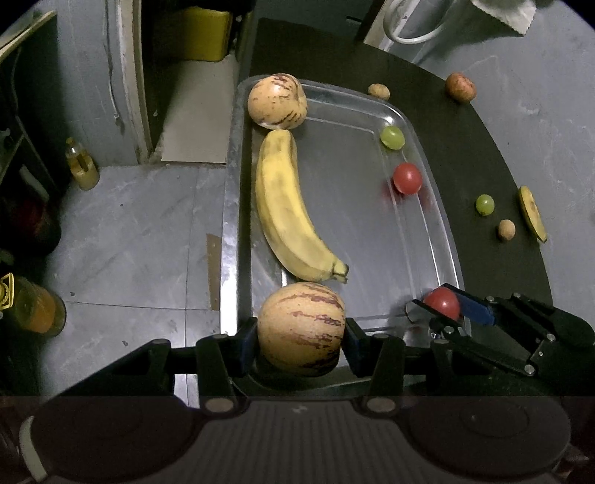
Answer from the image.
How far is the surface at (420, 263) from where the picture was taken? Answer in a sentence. In camera coordinates, the surface at (420, 263) has a depth of 23.3 cm.
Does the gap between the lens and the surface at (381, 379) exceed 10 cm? no
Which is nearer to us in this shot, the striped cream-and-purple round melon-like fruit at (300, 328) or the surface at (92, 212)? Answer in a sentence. The striped cream-and-purple round melon-like fruit at (300, 328) and the surface at (92, 212) differ in depth, and the closer of them is the striped cream-and-purple round melon-like fruit at (300, 328).
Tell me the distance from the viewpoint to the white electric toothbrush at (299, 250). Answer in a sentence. I can't tell, because I don't see any white electric toothbrush.
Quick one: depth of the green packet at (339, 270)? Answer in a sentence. No green packet in view, so I can't say.
